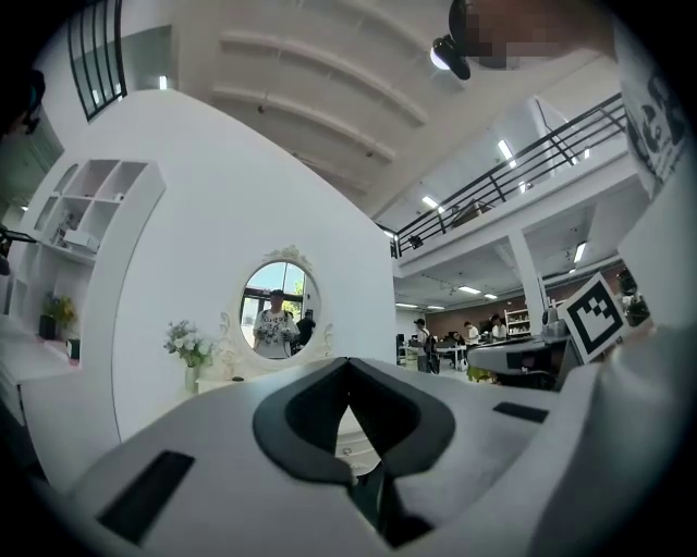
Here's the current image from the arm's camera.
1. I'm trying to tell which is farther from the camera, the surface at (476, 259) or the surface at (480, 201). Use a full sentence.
Comparing the surface at (476, 259) with the surface at (480, 201), the object at greater depth is the surface at (476, 259).
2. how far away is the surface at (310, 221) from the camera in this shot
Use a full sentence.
From the viewpoint of this photo, the surface at (310, 221) is 1.12 m away.
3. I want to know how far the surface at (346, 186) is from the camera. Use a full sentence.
The camera is separated from the surface at (346, 186) by 4.83 m.
